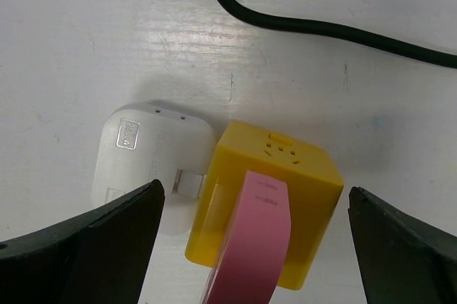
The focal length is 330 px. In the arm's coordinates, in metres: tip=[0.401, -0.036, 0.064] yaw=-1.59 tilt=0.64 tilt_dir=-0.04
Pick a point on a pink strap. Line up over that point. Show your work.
Pink strap: pixel (244, 277)
Going straight down, the gripper lands at: (255, 192)
Gap right in the image ≈ -0.002 m
Gap up in the image ≈ -0.001 m
Image right, in the arm's axes = (cos(yaw), sin(yaw)) = (cos(-1.59), sin(-1.59)) = (-0.019, -1.000)
Image up, in the arm's axes = (-sin(yaw), cos(yaw)) = (1.000, -0.019)
Move = gap right · image right + gap up · image up = -0.002 · (-0.019, -1.000) + (-0.001) · (1.000, -0.019) = (-0.001, 0.002) m
New position = tip + move = (0.401, -0.036) + (-0.001, 0.002) = (0.400, -0.034) m
Length of the move = √((-0.001)² + 0.002²) = 0.002 m
Lined up already (within 0.02 m)? 0.002 < 0.02, so yes
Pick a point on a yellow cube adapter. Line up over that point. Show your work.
Yellow cube adapter: pixel (246, 147)
Going straight down, the gripper lands at: (255, 192)
Gap right in the image ≈ -0.004 m
Gap up in the image ≈ 0.020 m
Image right, in the arm's axes = (cos(yaw), sin(yaw)) = (cos(-1.59), sin(-1.59)) = (-0.019, -1.000)
Image up, in the arm's axes = (-sin(yaw), cos(yaw)) = (1.000, -0.019)
Move = gap right · image right + gap up · image up = -0.004 · (-0.019, -1.000) + 0.020 · (1.000, -0.019) = (0.020, 0.004) m
New position = tip + move = (0.401, -0.036) + (0.020, 0.004) = (0.421, -0.032) m
Length of the move = √(0.020² + 0.004²) = 0.02040 m
Lined up already (within 0.02 m)? 0.02040 ≥ 0.02, so no
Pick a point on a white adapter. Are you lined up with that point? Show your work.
White adapter: pixel (150, 142)
Going straight down, the gripper lands at: (255, 192)
Gap right in the image ≈ -0.052 m
Gap up in the image ≈ 0.018 m
Image right, in the arm's axes = (cos(yaw), sin(yaw)) = (cos(-1.59), sin(-1.59)) = (-0.019, -1.000)
Image up, in the arm's axes = (-sin(yaw), cos(yaw)) = (1.000, -0.019)
Move = gap right · image right + gap up · image up = -0.052 · (-0.019, -1.000) + 0.018 · (1.000, -0.019) = (0.019, 0.052) m
New position = tip + move = (0.401, -0.036) + (0.019, 0.052) = (0.420, 0.016) m
Length of the move = √(0.019² + 0.052²) = 0.055 m
Lined up (within 0.02 m)? 0.055 ≥ 0.02, so no
